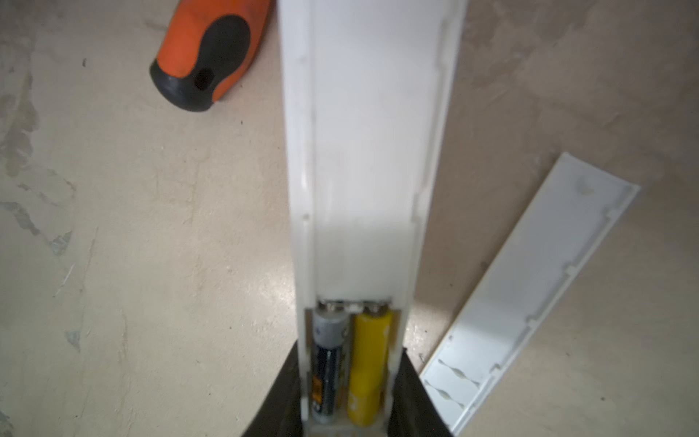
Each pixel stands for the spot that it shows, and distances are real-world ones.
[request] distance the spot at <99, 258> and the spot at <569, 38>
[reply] Straight line: 11.1 inches.
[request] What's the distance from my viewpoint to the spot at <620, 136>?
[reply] The depth is 3.7 inches.
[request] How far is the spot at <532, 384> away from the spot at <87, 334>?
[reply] 11.4 inches or so.
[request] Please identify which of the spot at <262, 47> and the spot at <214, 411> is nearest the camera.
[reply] The spot at <262, 47> sits closer.
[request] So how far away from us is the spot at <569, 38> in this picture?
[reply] About 3.7 inches.
